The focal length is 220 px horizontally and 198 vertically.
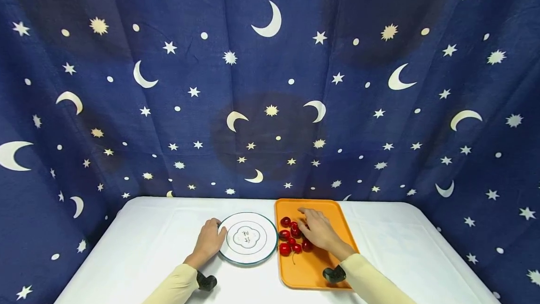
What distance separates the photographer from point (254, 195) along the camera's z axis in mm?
771

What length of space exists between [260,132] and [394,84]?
0.350m

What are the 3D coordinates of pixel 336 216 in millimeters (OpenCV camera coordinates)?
(210, 226, 723)

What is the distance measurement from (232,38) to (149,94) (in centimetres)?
25.1

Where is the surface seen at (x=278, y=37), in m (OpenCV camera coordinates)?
(0.018, -0.268, 0.461)

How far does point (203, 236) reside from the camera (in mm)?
552

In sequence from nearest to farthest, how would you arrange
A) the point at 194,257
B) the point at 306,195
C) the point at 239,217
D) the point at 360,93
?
the point at 194,257, the point at 360,93, the point at 239,217, the point at 306,195

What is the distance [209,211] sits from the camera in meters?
0.711

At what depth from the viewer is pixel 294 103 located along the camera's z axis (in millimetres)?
558

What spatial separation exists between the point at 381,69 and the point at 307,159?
1.004ft

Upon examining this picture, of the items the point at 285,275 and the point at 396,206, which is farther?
the point at 396,206

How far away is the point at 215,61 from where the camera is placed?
483 mm

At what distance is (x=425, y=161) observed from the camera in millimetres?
715

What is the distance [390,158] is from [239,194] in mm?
496

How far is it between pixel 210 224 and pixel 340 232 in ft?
1.249

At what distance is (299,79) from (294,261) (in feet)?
1.673

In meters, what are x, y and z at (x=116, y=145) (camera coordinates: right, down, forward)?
(-0.454, -0.022, 0.614)

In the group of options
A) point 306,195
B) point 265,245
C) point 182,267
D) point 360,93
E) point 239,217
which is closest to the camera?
point 182,267

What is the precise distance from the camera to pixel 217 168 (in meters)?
0.673

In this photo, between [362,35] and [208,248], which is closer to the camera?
[362,35]

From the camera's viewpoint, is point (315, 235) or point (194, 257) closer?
point (194, 257)

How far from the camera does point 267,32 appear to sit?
44.9 cm

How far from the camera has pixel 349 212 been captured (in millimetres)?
739
